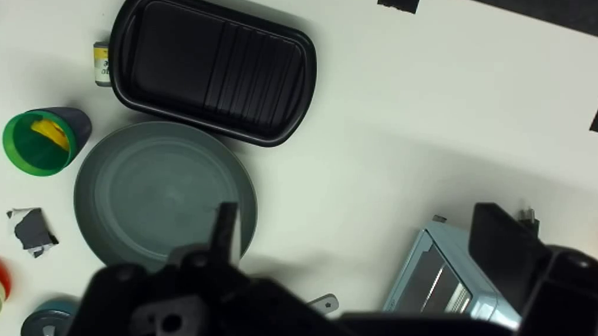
Q: Estimate the real-world distance between the round gray plate located at (169, 190) and the cup located at (29, 151).
A: 184mm.
Q: Camera-to-cup located at (29, 151) range?
A: 509mm.
Q: Tell me the distance from the camera to the round gray plate located at (169, 190).
A: 610mm.
